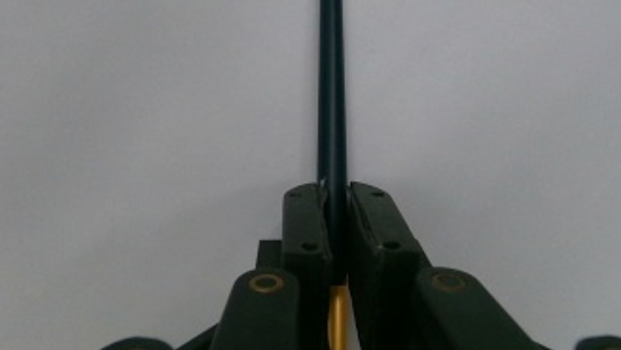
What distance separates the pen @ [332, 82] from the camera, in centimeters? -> That's 11.1 cm.
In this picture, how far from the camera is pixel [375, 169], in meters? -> Roughly 0.108 m from the viewpoint.
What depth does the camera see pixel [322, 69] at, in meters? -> 0.112 m, roughly.
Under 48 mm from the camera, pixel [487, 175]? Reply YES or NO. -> NO.
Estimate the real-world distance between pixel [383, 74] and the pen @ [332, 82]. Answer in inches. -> I get 0.6 in.
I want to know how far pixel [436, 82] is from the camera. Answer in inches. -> Close to 4.5 in.
